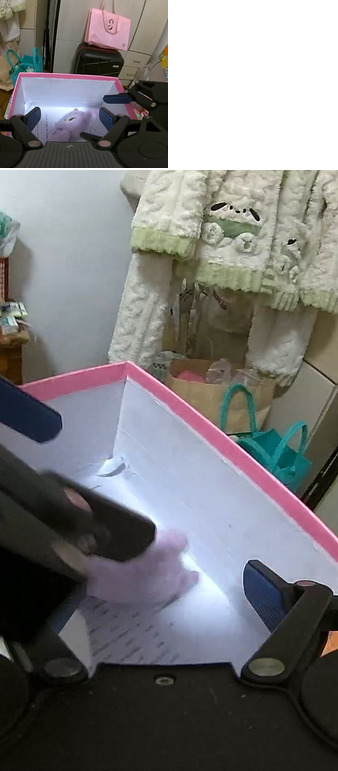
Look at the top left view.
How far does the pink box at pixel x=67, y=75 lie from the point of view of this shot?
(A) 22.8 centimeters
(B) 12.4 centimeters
(A) 22.8 centimeters
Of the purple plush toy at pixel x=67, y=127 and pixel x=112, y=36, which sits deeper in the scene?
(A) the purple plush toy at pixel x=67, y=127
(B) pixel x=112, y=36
(B) pixel x=112, y=36
